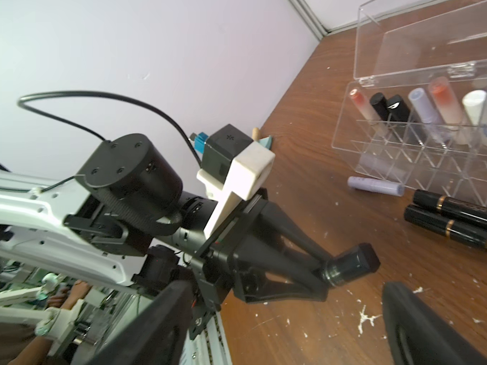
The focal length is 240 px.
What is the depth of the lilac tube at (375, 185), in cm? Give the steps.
Actual size ≈ 8.2 cm
Opposite edges: (347, 181), (404, 190)
Size in the image = sqrt((404 - 347)^2 + (190 - 181)^2) = 58 px
Depth = focal length * actual size / size in the image = 240 * 8.2 / 58 = 33.9 cm
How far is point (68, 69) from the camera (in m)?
0.578
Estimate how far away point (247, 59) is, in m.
0.771
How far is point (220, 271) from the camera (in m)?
0.205
